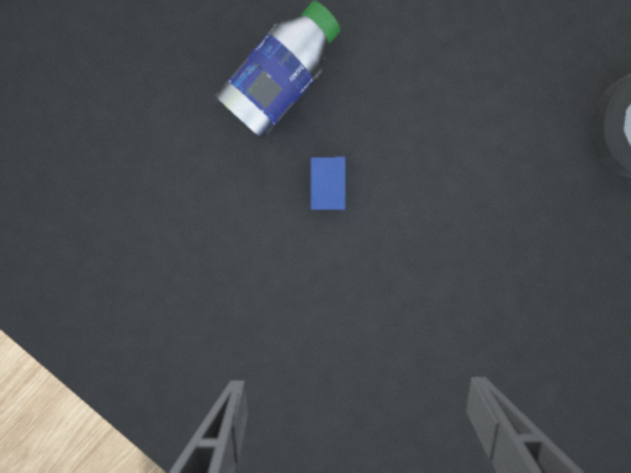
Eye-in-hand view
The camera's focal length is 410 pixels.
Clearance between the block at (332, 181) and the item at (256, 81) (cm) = 4
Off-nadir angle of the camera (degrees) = 6
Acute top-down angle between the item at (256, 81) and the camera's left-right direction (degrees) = 48
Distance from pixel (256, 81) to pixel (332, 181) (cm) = 10
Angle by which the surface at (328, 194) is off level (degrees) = 0
